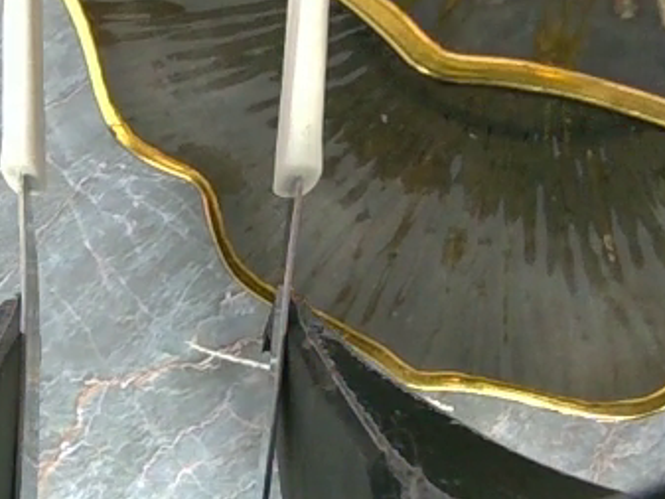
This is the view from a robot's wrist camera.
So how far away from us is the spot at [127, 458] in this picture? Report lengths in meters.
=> Roughly 0.223 m
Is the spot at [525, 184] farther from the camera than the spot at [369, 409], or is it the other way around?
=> The spot at [525, 184]
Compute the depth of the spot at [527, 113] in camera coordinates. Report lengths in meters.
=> Roughly 0.227 m
